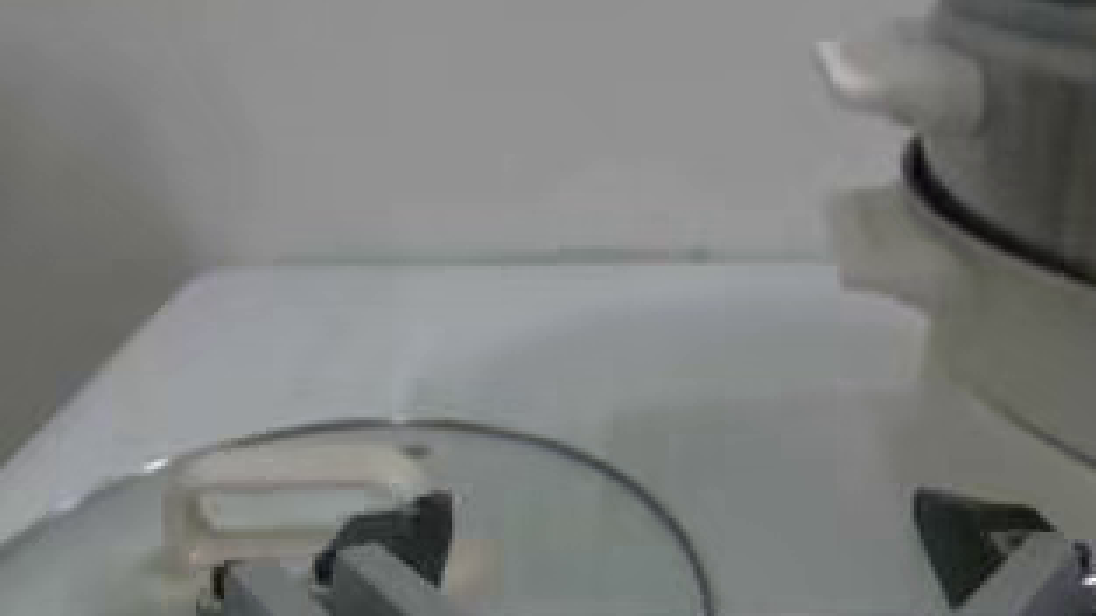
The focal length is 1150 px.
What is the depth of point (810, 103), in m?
0.706
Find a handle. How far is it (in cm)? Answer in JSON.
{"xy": [901, 75], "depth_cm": 35.3}
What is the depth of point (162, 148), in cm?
72.7
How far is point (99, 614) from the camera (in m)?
0.418
